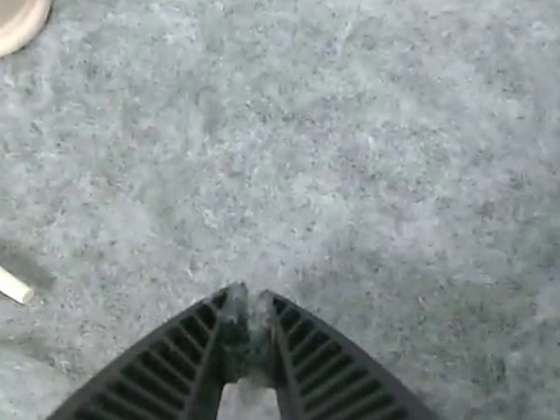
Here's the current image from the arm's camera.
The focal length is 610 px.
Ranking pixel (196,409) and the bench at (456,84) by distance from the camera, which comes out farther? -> The bench at (456,84)
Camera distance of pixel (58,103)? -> ~18.9 centimetres
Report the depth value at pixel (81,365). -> ~16.1 centimetres
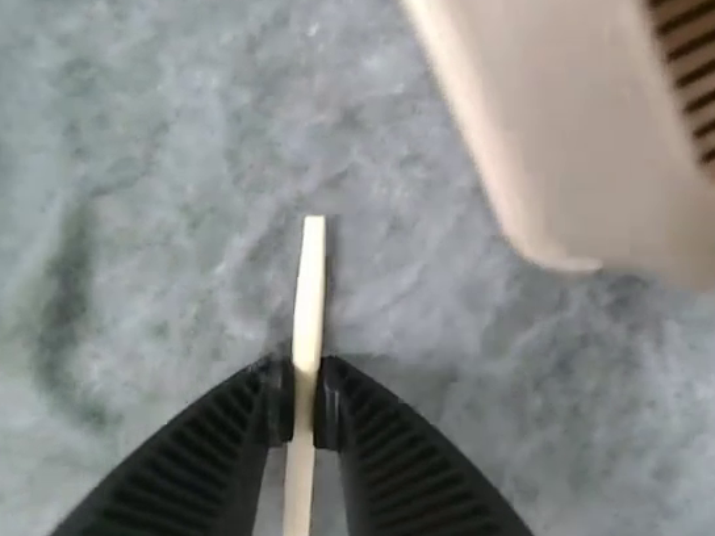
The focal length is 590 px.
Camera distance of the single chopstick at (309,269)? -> ~12.2 centimetres
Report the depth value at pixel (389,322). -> ~12.9 centimetres
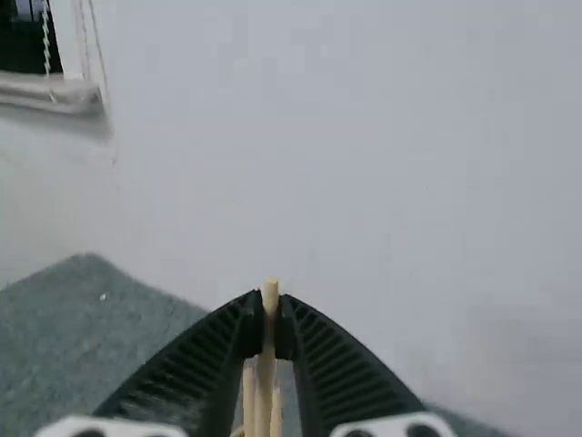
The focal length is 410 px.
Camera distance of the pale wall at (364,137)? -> ~36.5 centimetres
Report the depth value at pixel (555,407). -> ~36.9 centimetres
